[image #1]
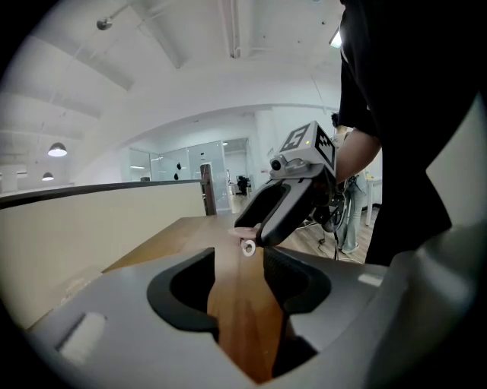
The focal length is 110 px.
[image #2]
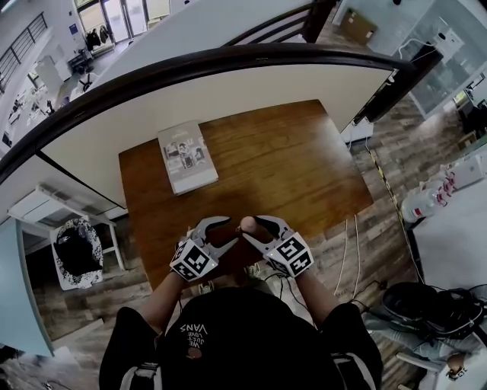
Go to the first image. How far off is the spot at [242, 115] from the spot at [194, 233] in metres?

3.94 m.

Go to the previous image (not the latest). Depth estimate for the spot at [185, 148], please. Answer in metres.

3.63 m.

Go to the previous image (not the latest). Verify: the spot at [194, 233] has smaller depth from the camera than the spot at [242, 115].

Yes.

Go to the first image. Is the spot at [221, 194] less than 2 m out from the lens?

No.

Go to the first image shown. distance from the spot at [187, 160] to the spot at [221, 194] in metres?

1.68 m.

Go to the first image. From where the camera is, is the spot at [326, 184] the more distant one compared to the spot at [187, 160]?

No.

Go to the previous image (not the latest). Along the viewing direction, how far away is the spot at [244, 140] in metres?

3.75 m.

